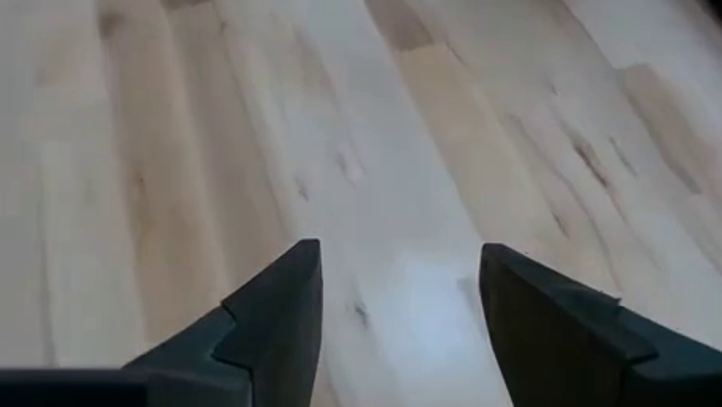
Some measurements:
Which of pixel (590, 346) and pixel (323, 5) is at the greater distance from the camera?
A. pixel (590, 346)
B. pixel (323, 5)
B. pixel (323, 5)

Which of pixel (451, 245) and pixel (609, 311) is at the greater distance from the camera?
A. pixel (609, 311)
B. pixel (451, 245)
B. pixel (451, 245)

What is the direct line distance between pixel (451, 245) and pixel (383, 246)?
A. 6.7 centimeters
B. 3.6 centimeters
B. 3.6 centimeters

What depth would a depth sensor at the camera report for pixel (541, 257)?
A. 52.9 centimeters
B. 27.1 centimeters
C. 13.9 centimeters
B. 27.1 centimeters

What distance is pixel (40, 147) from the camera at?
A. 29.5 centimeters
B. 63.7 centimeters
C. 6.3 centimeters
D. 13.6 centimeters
A. 29.5 centimeters

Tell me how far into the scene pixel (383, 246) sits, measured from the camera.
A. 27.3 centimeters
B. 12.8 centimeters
A. 27.3 centimeters

